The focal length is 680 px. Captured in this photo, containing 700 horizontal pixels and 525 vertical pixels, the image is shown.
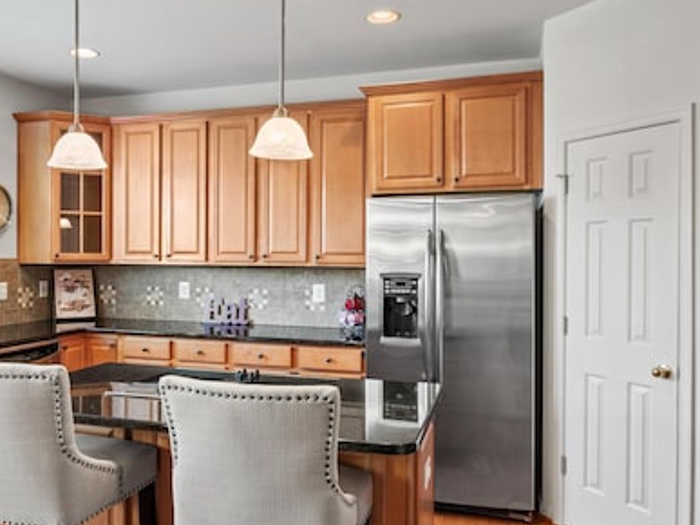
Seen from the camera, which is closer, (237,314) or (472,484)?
(472,484)

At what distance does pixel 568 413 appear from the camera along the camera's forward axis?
11.9 ft

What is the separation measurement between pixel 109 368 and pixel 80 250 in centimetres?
225

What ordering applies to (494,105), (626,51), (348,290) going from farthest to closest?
(348,290)
(494,105)
(626,51)

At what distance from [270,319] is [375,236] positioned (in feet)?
4.38

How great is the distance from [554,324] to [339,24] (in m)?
2.00

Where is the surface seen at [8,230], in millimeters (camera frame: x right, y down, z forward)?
(-2419, -224, 4657)

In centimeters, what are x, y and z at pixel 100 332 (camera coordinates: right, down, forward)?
(-176, 49, 464)

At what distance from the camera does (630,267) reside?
131 inches

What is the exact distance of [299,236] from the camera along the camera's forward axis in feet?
15.0

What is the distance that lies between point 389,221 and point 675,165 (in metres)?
1.48

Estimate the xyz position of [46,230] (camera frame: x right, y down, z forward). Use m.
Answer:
(-2.16, -0.23, 4.70)

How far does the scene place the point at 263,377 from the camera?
263 centimetres

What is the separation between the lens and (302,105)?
451cm

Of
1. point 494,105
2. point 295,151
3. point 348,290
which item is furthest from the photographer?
point 348,290

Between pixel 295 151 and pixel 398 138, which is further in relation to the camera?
pixel 398 138

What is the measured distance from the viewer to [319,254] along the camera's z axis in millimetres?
4520

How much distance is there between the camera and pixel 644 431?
10.6ft

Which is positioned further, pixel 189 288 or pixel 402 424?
pixel 189 288

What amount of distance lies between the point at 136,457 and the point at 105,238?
3159 mm

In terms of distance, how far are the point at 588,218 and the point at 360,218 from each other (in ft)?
4.71

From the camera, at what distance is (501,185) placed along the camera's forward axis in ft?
13.0

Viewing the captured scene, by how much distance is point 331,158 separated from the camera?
4487 mm
